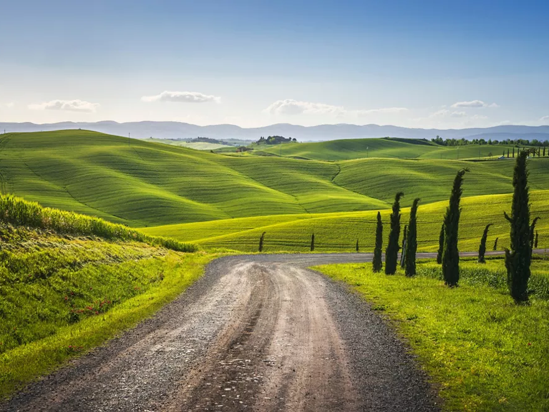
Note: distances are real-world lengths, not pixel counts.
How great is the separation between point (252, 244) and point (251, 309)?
41.9 metres

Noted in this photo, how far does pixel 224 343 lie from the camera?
12.3 m

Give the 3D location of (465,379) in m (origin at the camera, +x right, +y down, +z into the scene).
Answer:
(4.03, 3.68, 9.66)

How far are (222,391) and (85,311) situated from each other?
8.79 metres

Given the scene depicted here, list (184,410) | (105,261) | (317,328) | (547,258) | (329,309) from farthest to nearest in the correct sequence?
1. (547,258)
2. (105,261)
3. (329,309)
4. (317,328)
5. (184,410)

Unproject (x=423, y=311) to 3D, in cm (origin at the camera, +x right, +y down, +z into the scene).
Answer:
(538, 382, 1641)

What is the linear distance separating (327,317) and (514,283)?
6.39m

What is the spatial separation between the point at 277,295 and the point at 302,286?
3.50m

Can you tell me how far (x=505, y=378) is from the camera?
9551mm

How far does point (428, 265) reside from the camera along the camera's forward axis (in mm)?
33901

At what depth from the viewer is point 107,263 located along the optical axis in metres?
21.5

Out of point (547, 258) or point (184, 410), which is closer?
point (184, 410)

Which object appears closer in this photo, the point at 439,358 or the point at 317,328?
the point at 439,358

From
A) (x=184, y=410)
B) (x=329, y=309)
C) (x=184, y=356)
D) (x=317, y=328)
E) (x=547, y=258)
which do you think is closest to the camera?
(x=184, y=410)

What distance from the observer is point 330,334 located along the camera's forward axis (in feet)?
44.8

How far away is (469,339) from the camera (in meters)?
12.6

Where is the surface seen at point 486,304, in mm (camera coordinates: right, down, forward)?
(7649, 3556, 16509)

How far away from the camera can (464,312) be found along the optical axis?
1557cm

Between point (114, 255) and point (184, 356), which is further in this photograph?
point (114, 255)

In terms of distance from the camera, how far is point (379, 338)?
43.8ft

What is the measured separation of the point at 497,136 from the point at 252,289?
1364 cm

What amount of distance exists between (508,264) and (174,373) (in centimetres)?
1189

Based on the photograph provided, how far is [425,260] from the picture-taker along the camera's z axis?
40.3m
